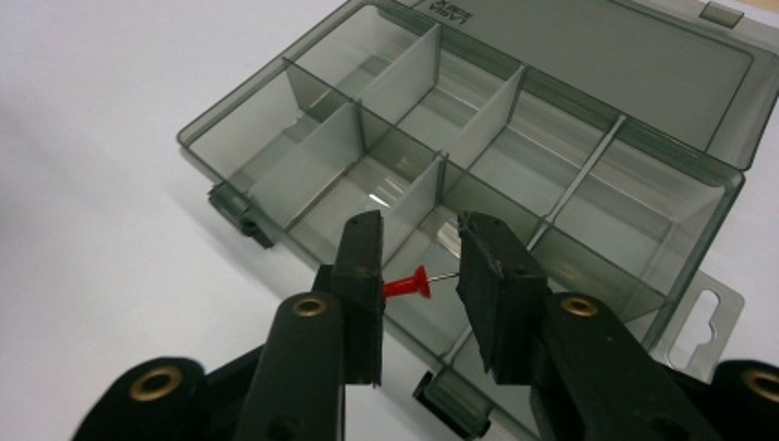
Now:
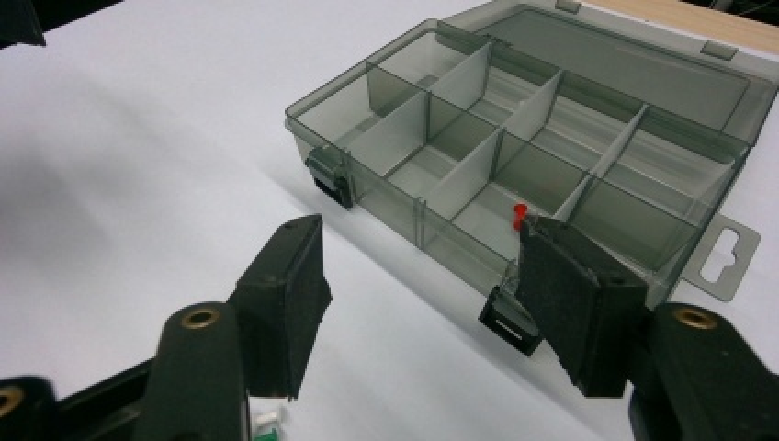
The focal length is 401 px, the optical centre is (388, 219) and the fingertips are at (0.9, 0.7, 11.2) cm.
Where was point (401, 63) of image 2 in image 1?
[333, 46]
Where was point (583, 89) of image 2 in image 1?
[550, 88]
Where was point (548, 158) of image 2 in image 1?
[493, 194]
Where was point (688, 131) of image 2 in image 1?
[669, 149]
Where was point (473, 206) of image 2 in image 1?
[416, 238]
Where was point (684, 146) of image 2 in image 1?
[667, 162]
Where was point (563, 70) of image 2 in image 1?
[525, 66]
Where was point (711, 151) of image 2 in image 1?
[698, 172]
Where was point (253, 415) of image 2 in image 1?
out of view
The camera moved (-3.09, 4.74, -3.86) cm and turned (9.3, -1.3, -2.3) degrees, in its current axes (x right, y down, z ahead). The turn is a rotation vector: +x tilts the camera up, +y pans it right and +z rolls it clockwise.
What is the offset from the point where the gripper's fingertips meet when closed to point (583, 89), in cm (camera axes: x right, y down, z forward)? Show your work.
Match in image 1: (550, 88)
Lens distortion: small
Corrected for the turn = (550, 88) rotated by (-9.3, 1.3, 2.3) degrees = (558, 163)
Disparity in y = 163 - 89 = 74 px
Pixels from centre = 163 - 219 = -56 px
Depth = (focal length * move down - pixels from centre * move ahead) / disparity = (401 * 4.74 - (-56) * (-3.86)) / 74 = (1900.74 - 216.16) / 74 = 1684.58 / 74 = 22.8 cm
Right of the camera: about 11.1 cm
Down from the camera: about -7.5 cm
Offset = (right, down, depth) - fingertips = (11.1, -7.5, 22.8) - (0.9, 0.7, 11.2) = (10.2, -8.2, 11.6) cm
Between the fingers? no
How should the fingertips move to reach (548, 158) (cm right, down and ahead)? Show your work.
Match in image 1: (493, 194)
Lens distortion: small
Corrected for the turn = (493, 194) rotated by (-9.3, 1.3, 2.3) degrees = (503, 264)
Disparity in y = 264 - 158 = 106 px
Pixels from centre = 264 - 219 = 45 px
Depth = (focal length * move down - pixels from centre * move ahead) / disparity = (401 * 4.74 - 45 * (-3.86)) / 106 = (1900.74 - (-173.7)) / 106 = 2074.44 / 106 = 19.6 cm
Right of the camera = (x - centre x) * depth / focal length = (548 - 388) * 19.6 / 401 = 7.8 cm
Down from the camera = (y - centre y) * depth / focal length = (158 - 219) * 19.6 / 401 = -3.0 cm
Offset = (right, down, depth) - fingertips = (7.8, -3.0, 19.6) - (0.9, 0.7, 11.2) = (6.9, -3.7, 8.4) cm
Between the fingers? no
